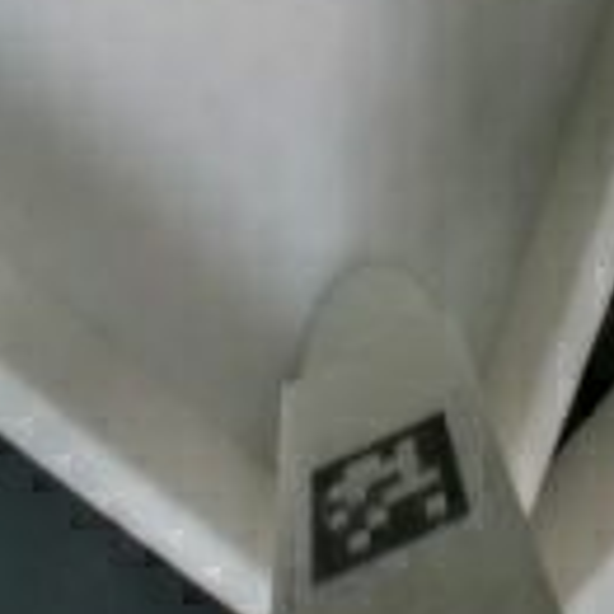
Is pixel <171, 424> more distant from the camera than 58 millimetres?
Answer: yes
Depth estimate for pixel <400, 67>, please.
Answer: 14 centimetres
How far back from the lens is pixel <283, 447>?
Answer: 12 centimetres
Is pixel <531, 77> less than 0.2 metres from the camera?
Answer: yes
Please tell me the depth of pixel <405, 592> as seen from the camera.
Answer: 8 centimetres
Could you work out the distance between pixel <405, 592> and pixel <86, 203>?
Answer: 9 centimetres
